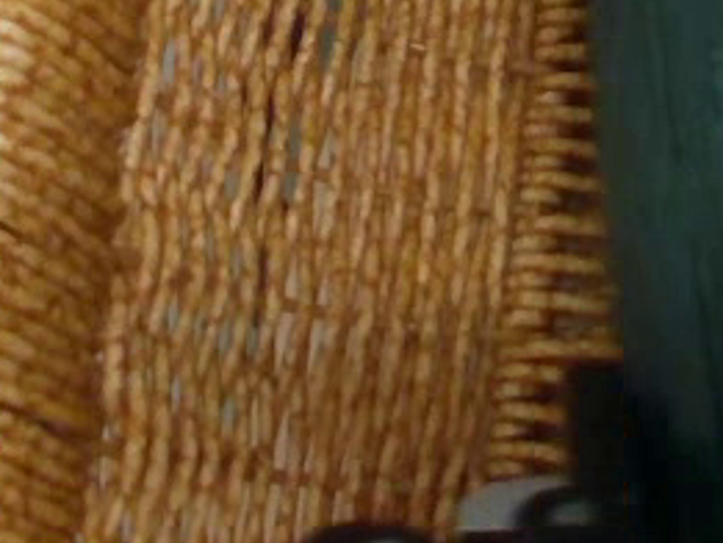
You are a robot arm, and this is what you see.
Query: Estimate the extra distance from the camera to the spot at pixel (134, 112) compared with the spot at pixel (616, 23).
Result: Approximately 3.7 centimetres.
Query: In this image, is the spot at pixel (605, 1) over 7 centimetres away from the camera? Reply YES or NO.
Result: YES.
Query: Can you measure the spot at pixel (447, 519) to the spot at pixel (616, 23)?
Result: I'd say 8.0 centimetres.
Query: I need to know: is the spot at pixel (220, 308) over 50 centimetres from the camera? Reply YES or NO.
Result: NO.
